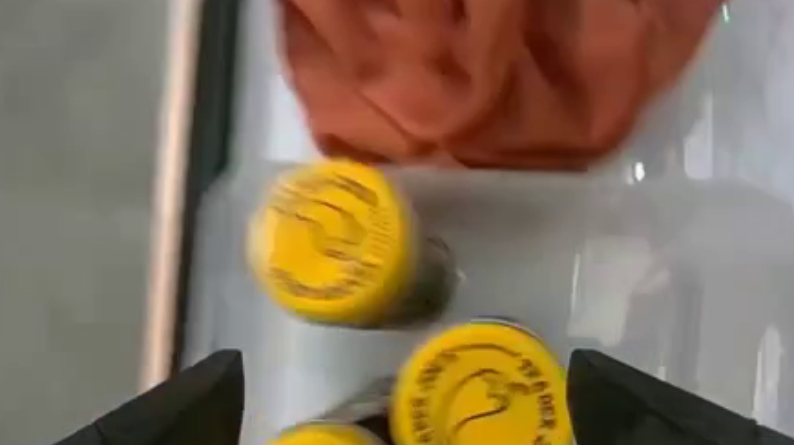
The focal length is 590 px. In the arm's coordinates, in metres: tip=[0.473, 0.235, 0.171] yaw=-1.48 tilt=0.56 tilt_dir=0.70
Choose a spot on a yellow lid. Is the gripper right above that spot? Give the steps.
Yellow lid: pixel (482, 427)
Going straight down, the gripper lands at: (459, 368)
Error right in the image ~ 0.006 m
Error up in the image ~ -0.016 m
Image right, in the arm's axes = (cos(yaw), sin(yaw)) = (cos(-1.48), sin(-1.48)) = (0.091, -0.996)
Image up, in the arm's axes = (-sin(yaw), cos(yaw)) = (0.996, 0.091)
Move = error right * image right + error up * image up = 0.006 * (0.091, -0.996) + (-0.016) * (0.996, 0.091) = (-0.015, -0.007) m
Target = tip + move = (0.473, 0.235) + (-0.015, -0.007) = (0.458, 0.228) m
Distance to move = sqrt((-0.015)**2 + (-0.007)**2) = 0.017 m
Lined up (within 0.02 m)? 0.017 < 0.02, so yes
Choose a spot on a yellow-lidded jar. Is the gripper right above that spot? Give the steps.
Yellow-lidded jar: pixel (347, 263)
Going straight down, the gripper lands at: (459, 368)
Error right in the image ~ -0.030 m
Error up in the image ~ 0.028 m
Image right, in the arm's axes = (cos(yaw), sin(yaw)) = (cos(-1.48), sin(-1.48)) = (0.091, -0.996)
Image up, in the arm's axes = (-sin(yaw), cos(yaw)) = (0.996, 0.091)
Move = error right * image right + error up * image up = -0.030 * (0.091, -0.996) + 0.028 * (0.996, 0.091) = (0.025, 0.032) m
Target = tip + move = (0.473, 0.235) + (0.025, 0.032) = (0.498, 0.267) m
Distance to move = sqrt(0.025**2 + 0.032**2) = 0.041 m
Lined up (within 0.02 m)? 0.041 >= 0.02, so no
